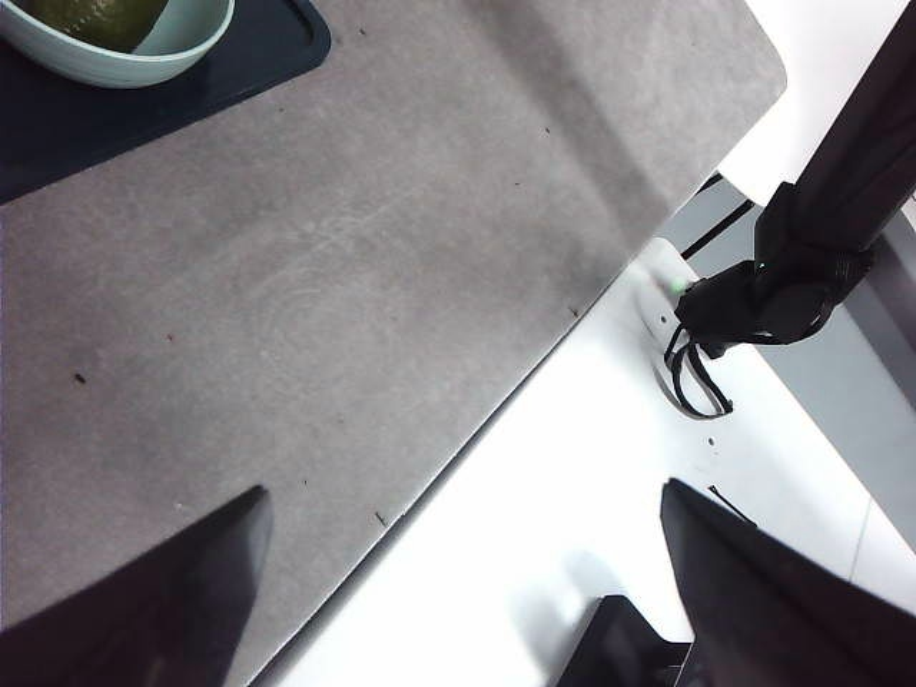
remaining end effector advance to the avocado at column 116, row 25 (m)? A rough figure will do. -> Estimated 0.27 m.
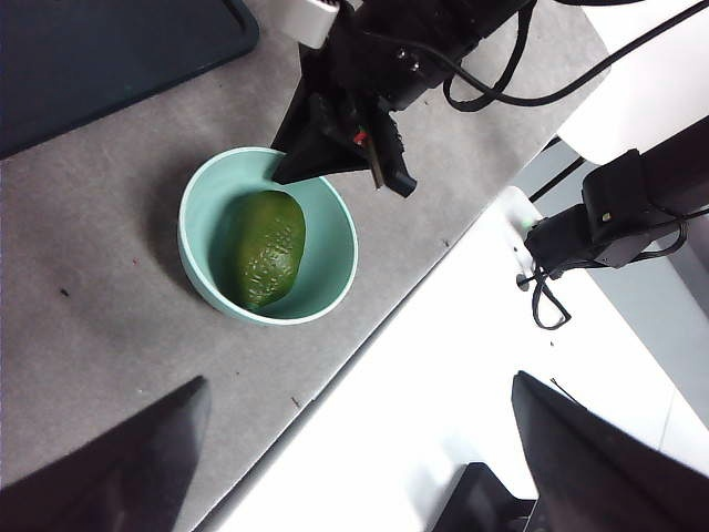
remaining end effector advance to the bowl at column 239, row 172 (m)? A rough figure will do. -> Estimated 0.24 m.
